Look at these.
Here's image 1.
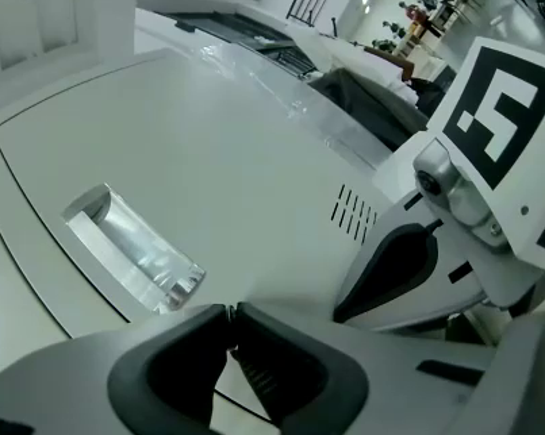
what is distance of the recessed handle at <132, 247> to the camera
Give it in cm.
11.7
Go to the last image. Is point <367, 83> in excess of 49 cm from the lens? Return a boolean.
true
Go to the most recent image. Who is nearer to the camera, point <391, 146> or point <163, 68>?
point <163, 68>
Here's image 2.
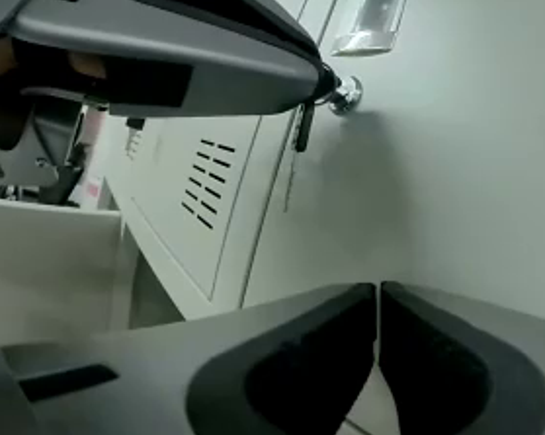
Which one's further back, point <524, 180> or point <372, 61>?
point <372, 61>
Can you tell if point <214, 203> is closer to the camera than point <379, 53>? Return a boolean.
false
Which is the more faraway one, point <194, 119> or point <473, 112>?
point <194, 119>
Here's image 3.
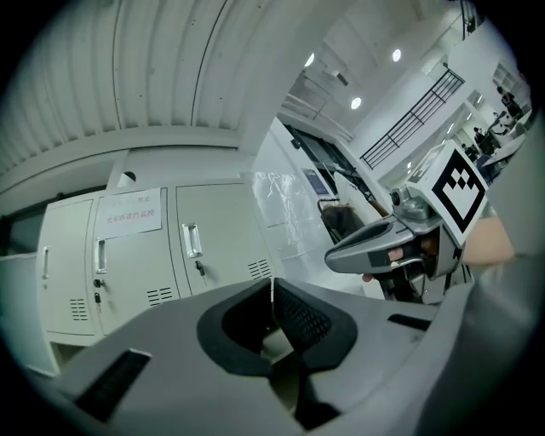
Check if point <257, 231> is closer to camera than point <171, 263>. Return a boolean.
false
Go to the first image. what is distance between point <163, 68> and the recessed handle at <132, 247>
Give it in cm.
26.8
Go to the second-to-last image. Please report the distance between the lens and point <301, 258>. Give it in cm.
15.2
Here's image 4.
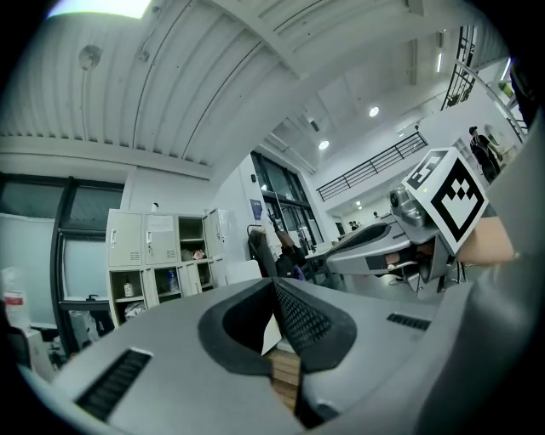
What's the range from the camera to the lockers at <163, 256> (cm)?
86.3
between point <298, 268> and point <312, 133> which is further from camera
point <312, 133>
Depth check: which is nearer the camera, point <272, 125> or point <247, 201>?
point <272, 125>
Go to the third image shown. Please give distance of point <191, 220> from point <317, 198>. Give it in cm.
147.7
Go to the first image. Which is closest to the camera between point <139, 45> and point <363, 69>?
point <363, 69>
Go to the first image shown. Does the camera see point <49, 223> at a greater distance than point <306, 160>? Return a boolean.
false
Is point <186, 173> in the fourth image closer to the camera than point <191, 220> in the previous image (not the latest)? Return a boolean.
false
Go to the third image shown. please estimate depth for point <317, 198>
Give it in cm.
157.4
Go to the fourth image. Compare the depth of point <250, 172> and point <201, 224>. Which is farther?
point <250, 172>
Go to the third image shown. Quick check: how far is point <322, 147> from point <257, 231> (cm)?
500.1
